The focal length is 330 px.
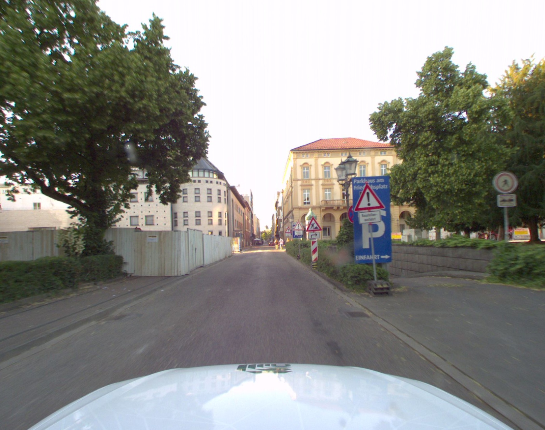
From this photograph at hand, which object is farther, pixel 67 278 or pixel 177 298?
pixel 67 278

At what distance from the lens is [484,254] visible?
10.9 m

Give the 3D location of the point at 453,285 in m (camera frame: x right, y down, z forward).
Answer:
(4.97, 1.93, 9.13)

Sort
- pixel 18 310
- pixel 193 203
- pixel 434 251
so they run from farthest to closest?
1. pixel 193 203
2. pixel 434 251
3. pixel 18 310

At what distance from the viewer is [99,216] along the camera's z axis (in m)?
13.4

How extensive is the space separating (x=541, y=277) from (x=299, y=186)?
172 feet

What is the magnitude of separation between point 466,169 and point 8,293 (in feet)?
73.2

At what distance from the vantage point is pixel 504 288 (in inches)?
327

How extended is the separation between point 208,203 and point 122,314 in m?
45.4

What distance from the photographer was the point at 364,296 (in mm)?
8336

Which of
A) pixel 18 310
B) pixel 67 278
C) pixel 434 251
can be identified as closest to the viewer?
pixel 18 310

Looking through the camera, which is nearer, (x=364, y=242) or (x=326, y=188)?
(x=364, y=242)

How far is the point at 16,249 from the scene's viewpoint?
13807mm

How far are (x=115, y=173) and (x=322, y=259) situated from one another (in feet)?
34.5

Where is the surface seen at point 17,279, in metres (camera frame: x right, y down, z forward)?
(-6.39, 1.59, 7.82)

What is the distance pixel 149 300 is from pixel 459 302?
7.82 metres

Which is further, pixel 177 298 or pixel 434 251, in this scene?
pixel 434 251

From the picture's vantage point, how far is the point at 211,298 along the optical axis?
8771mm

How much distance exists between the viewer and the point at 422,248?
595 inches

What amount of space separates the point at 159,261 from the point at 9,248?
6.52 meters

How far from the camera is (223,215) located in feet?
178

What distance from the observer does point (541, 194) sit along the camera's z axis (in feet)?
83.5

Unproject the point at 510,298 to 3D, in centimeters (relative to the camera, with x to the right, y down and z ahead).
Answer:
(497, 175, 697)
